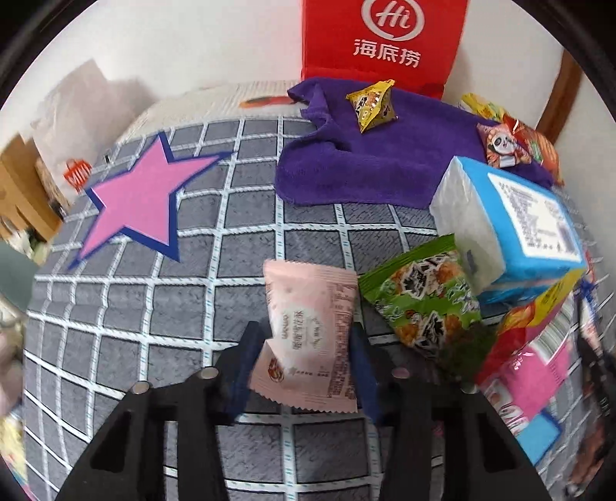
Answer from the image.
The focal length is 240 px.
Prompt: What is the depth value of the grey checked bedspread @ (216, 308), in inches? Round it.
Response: 5 in.

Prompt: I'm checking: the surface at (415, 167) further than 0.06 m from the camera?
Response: Yes.

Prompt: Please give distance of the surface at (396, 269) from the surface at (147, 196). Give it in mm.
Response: Looks like 207 mm.

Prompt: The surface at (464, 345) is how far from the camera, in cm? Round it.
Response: Close to 8 cm.

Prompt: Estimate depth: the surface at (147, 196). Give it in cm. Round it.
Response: 17 cm from the camera.

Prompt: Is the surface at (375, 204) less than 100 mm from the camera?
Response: No.

